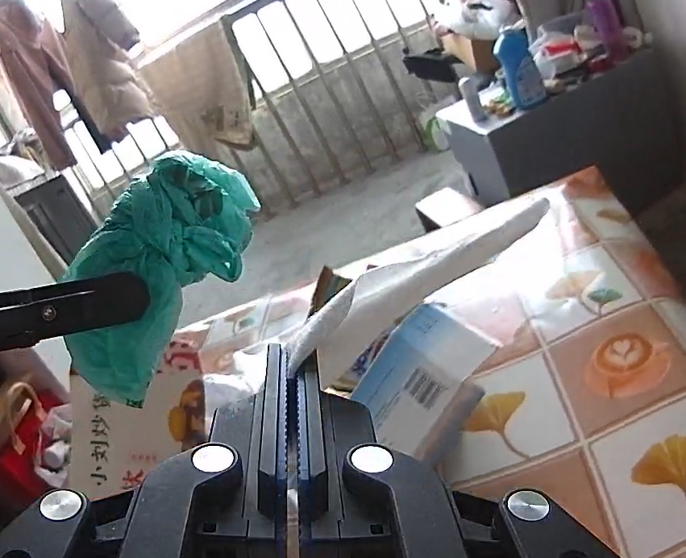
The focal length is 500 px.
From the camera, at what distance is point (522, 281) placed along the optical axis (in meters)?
0.44

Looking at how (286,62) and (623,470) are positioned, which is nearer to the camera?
(623,470)

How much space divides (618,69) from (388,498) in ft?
4.13

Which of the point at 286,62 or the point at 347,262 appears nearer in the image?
the point at 347,262

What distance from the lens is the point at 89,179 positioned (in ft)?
8.11

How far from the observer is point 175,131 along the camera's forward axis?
226.2 centimetres

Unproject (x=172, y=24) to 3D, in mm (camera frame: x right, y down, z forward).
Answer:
(-868, -1308, 2194)

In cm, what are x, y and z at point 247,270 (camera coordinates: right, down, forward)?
(-41.6, -3.5, 213.8)

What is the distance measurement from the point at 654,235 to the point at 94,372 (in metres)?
1.27

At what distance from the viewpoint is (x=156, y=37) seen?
2211mm

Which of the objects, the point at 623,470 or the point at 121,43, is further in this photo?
the point at 121,43

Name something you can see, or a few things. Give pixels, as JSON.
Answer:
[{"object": "white paper sheet", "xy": [414, 276]}]

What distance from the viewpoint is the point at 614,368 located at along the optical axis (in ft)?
1.00

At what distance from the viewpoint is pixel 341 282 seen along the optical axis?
38.8cm

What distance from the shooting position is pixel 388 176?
7.594ft

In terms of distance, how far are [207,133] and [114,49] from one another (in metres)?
0.69

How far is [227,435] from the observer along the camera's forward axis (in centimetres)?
8.9

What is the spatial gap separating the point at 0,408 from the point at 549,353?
138.8 centimetres
